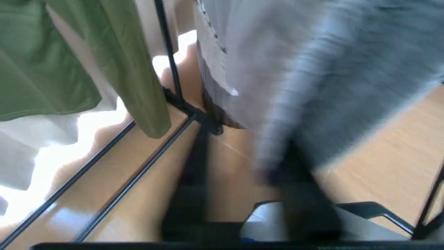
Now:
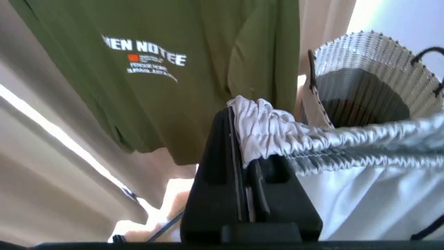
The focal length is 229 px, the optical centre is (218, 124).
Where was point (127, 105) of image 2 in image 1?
out of view
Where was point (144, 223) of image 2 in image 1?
[1, 213]
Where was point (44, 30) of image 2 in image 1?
out of view
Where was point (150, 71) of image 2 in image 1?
out of view
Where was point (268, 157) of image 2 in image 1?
moved
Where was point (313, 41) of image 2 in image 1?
out of view
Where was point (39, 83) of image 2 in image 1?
out of view
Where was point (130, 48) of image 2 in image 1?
out of view
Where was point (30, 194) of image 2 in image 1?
out of view
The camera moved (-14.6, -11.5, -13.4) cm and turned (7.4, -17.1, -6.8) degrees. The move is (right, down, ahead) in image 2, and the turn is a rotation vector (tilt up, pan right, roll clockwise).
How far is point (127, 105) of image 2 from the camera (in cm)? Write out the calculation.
Same point in image 1: out of view, so can't triangulate
Depth ≈ 48.0 cm
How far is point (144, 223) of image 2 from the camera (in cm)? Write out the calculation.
Same point in image 1: (1, 213)
Lens distortion: small
Corrected for the turn = (1, 213) rotated by (-7.4, 17.1, 6.8) degrees = (90, 208)
Disparity in x = 90 - 144 = -54 px
Pixels from centre = 90 - 218 = -128 px
Depth = (focal length × move right - pixels from centre × move ahead) / disparity = (229 × (-14.6) - (-128) × (-13.4)) / (-54) = (-3343.4 - 1715.2) / (-54) = -5058.6 / (-54) = 93.7 cm
